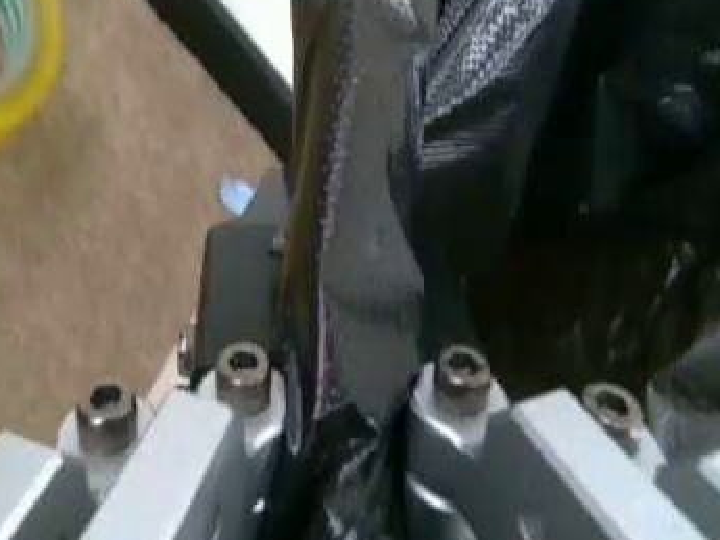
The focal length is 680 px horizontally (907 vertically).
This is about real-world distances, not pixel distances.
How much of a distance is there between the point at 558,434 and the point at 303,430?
32 millimetres

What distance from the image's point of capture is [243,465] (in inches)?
3.46

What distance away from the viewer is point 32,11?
407 mm

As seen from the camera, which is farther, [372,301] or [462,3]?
[462,3]

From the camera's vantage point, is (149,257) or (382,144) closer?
(382,144)

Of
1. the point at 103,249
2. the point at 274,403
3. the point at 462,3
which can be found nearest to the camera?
the point at 274,403

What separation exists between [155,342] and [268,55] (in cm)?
19.2

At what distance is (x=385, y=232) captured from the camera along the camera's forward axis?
0.102 metres

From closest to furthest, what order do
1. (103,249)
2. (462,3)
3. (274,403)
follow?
1. (274,403)
2. (462,3)
3. (103,249)

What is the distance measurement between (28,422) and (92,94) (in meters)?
0.183

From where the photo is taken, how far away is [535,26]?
128 millimetres

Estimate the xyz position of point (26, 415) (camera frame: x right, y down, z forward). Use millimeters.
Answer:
(-210, 70, 404)

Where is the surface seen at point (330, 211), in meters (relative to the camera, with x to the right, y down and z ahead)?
(-0.005, -0.007, 0.100)

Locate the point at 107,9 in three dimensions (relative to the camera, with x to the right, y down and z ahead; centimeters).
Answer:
(-19.3, -15.0, 48.9)

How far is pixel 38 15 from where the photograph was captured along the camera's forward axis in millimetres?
408

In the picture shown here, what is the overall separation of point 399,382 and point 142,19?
1.566ft

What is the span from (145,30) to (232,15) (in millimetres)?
71

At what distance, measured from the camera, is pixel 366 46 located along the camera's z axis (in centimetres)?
10.6

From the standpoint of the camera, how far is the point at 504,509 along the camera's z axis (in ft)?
0.290

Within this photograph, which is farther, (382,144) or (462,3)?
(462,3)

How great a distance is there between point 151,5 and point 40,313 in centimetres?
20.9

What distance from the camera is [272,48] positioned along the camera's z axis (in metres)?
0.527

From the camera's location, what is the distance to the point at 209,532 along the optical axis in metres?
0.078
